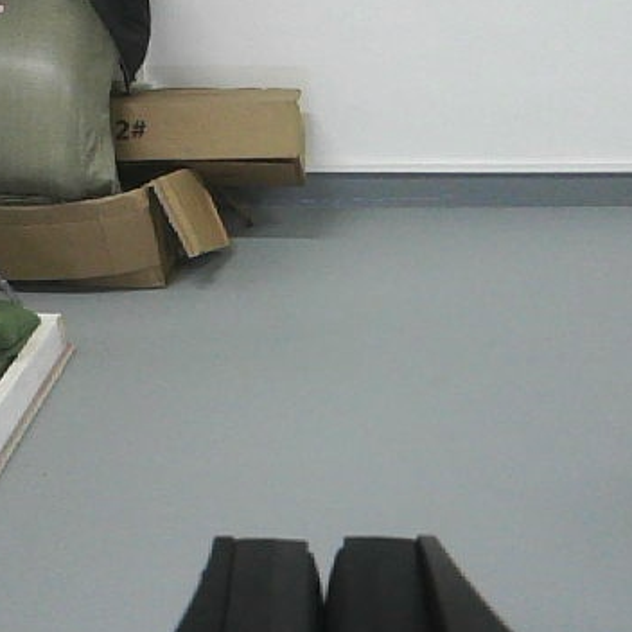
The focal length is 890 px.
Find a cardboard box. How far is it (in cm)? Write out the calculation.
Location: (239, 135)
Opposite edges: (208, 88), (208, 182)
Size in the image = 182 - 88 = 94 px
Physical size ≈ 24.8 cm
Distance = focal length * physical size / size in the image = 890 * 24.8 / 94 = 234.8 cm
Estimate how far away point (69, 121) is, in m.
2.05
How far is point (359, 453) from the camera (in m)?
1.64
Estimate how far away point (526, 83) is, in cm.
245.7
